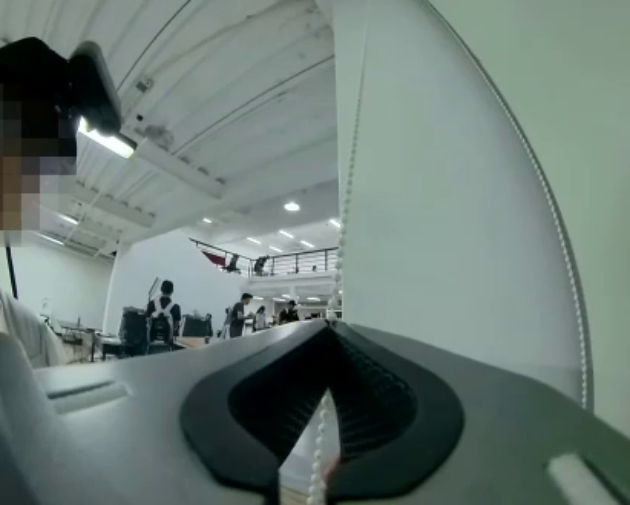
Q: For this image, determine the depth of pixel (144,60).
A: 97 cm.
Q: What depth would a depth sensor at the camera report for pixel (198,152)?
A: 185 cm.
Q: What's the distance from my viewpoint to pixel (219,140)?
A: 170 cm.
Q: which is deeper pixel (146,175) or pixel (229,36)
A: Pixel (146,175).
